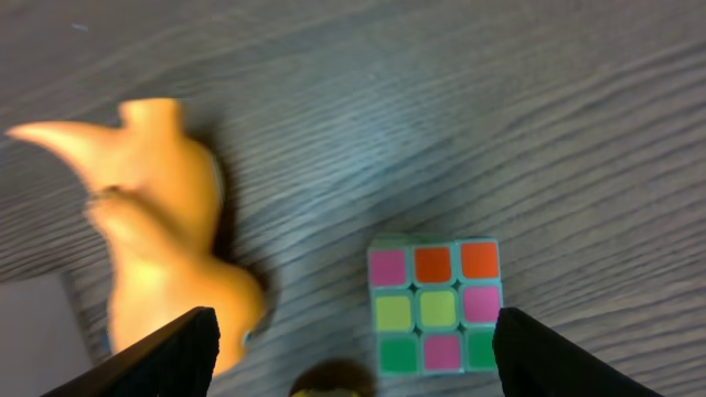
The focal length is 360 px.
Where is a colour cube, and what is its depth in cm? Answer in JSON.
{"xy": [432, 276], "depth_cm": 15.2}
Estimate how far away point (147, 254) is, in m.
0.15
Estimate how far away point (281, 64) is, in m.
0.22
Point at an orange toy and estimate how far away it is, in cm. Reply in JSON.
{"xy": [146, 170], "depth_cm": 16.0}
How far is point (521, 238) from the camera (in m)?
0.20
